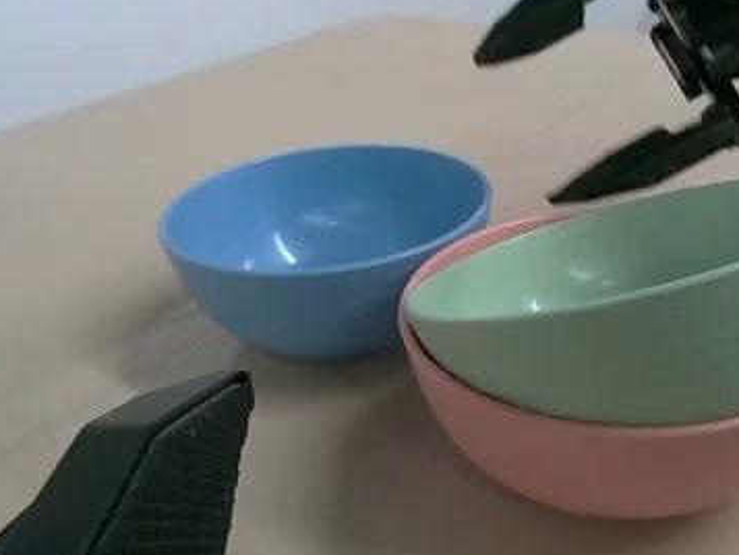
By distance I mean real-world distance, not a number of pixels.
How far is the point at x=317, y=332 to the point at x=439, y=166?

11.0 cm

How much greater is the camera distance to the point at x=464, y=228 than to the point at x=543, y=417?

10.4 cm

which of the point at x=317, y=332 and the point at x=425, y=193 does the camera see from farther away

The point at x=425, y=193

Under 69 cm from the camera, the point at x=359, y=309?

Yep

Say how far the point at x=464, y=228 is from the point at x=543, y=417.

11.8 cm

